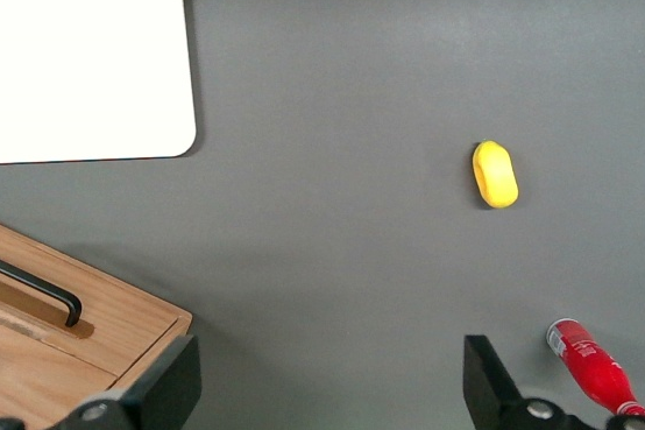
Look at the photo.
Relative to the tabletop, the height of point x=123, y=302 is 5 centimeters.
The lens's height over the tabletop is 58 centimeters.
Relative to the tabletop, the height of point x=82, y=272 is 3 centimeters.
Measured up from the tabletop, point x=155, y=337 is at 8 centimeters.
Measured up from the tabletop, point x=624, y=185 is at 0 centimeters.
